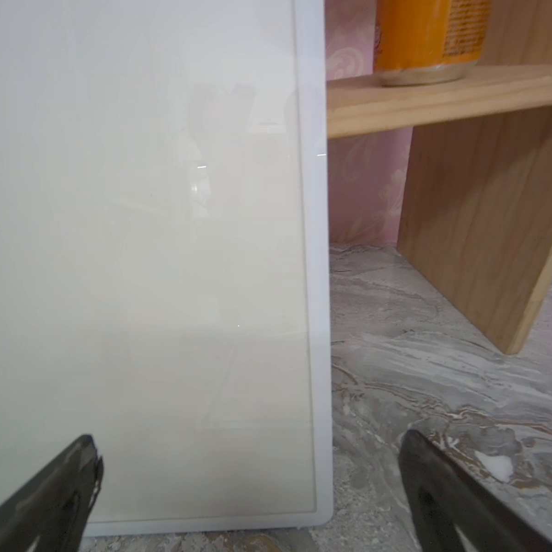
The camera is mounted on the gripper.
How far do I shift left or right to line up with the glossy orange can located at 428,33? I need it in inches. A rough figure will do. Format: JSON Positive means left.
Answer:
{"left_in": -4}
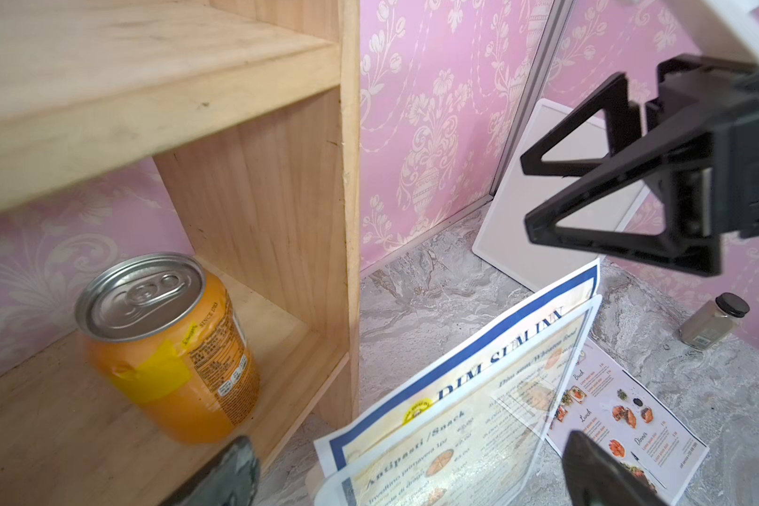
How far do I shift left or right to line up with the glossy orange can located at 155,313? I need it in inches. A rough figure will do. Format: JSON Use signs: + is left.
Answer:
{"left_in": 5}
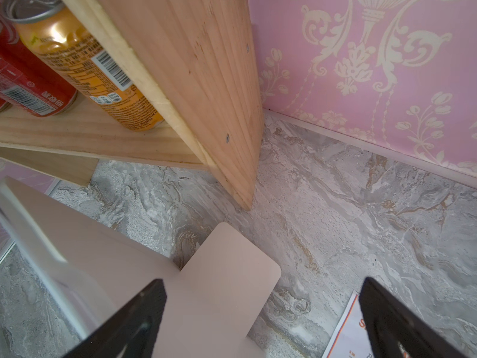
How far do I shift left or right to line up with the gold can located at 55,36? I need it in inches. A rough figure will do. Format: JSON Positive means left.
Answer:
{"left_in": 5}
